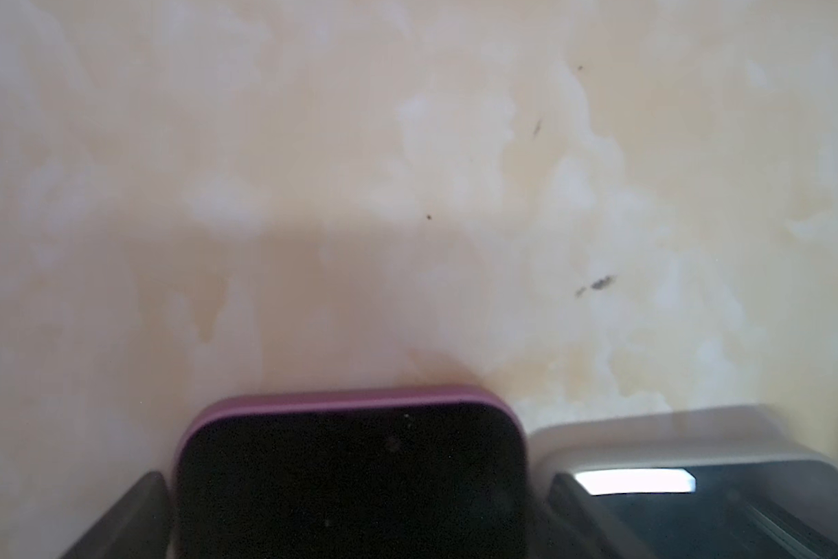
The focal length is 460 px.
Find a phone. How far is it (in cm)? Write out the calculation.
Location: (350, 505)
Endpoints: (176, 518), (525, 518)
Size in pixels = 525 − 176 = 349 px
True size ≈ 7.3 cm
Distance = focal length × true size / size in pixels = 460 × 7.3 / 349 = 9.6 cm
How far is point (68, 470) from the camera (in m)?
0.097
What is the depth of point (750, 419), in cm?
11.1
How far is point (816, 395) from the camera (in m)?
0.112
